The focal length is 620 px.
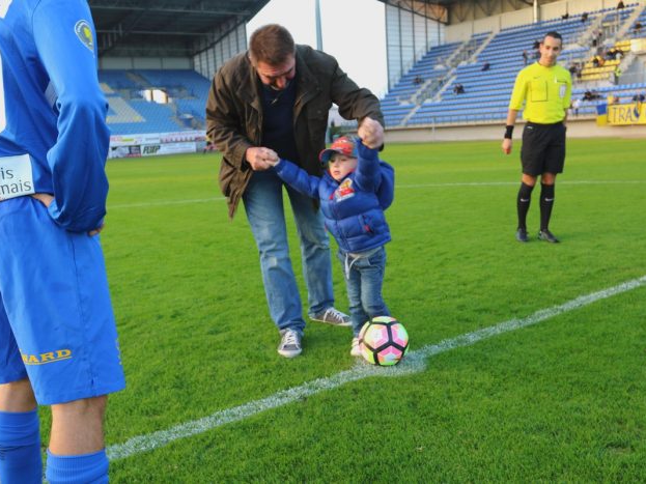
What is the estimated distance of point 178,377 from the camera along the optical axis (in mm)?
3451

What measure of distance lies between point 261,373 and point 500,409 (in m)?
1.30

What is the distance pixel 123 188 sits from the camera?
53.7 ft

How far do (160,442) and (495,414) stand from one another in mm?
1497

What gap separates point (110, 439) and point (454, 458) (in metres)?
1.50

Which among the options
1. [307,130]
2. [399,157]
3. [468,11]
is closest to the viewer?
[307,130]

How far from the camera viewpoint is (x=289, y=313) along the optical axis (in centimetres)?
387

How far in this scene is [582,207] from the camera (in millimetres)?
8667

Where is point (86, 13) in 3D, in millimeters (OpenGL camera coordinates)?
(-659, 636, -1728)

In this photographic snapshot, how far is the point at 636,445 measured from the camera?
8.09 feet

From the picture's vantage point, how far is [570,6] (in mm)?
42920

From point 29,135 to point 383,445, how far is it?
179 centimetres

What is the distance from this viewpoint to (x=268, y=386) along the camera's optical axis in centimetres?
326

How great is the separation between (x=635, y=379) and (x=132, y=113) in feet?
156

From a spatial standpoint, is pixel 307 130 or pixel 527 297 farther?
pixel 527 297

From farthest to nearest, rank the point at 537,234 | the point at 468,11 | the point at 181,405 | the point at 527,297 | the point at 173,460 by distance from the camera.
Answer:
1. the point at 468,11
2. the point at 537,234
3. the point at 527,297
4. the point at 181,405
5. the point at 173,460

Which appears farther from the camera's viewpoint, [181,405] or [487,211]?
[487,211]

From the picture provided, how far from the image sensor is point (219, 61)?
172 ft

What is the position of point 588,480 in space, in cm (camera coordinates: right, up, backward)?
(97, -87, -226)

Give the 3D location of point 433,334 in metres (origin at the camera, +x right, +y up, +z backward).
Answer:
(0.70, -0.58, -3.92)

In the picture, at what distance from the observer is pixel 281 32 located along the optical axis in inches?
121

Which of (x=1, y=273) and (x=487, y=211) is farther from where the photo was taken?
(x=487, y=211)

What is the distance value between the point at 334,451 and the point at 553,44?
5.20 metres
